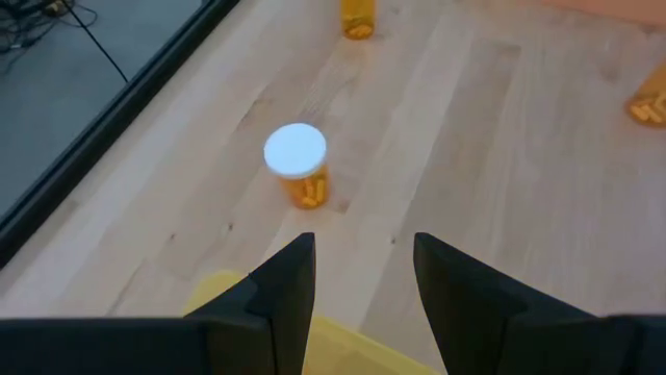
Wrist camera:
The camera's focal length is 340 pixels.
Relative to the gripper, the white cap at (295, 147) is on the left.
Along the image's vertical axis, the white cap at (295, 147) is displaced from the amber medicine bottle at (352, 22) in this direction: down.
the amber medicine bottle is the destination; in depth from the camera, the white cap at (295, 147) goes farther
